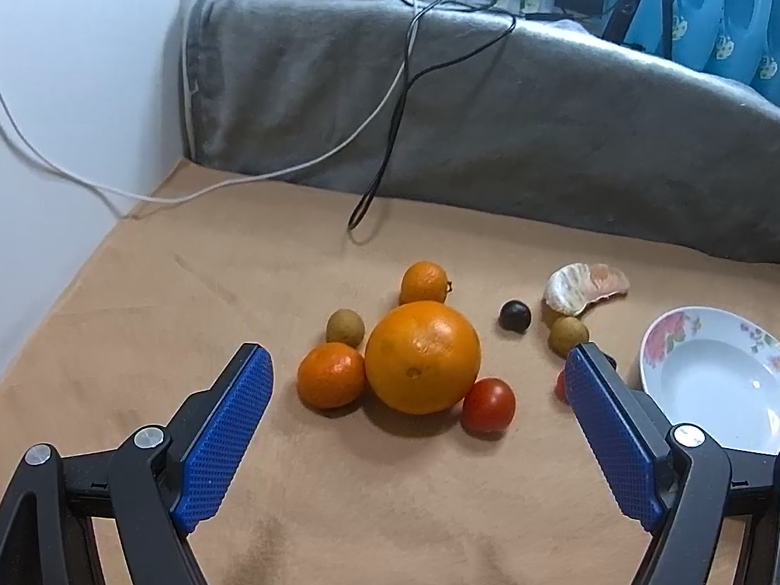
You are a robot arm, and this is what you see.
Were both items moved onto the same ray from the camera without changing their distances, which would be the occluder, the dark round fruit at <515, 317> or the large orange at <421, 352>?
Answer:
the large orange
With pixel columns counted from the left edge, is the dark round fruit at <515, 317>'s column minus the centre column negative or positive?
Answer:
positive
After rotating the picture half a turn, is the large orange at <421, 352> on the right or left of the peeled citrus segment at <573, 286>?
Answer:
right
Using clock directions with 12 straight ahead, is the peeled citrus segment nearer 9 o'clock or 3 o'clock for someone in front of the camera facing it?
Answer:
9 o'clock
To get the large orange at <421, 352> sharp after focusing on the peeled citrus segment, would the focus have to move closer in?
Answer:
yes
